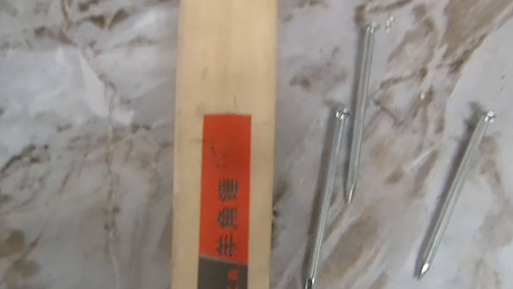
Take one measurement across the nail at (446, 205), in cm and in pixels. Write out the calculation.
Actual size ~ 5.8 cm
Edges: (416, 278), (487, 111)
Apparent size = sqrt((487 - 416)**2 + (278 - 111)**2) = 181 px
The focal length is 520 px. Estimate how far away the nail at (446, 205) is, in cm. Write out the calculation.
Distance = focal length * actual size / apparent size = 520 * 5.8 / 181 = 16.7 cm
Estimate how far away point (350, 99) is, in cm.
18.3
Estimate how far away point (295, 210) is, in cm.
17.4
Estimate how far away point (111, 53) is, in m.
0.178
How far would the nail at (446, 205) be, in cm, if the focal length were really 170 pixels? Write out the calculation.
Distance = focal length * actual size / apparent size = 170 * 5.8 / 181 = 5.4 cm
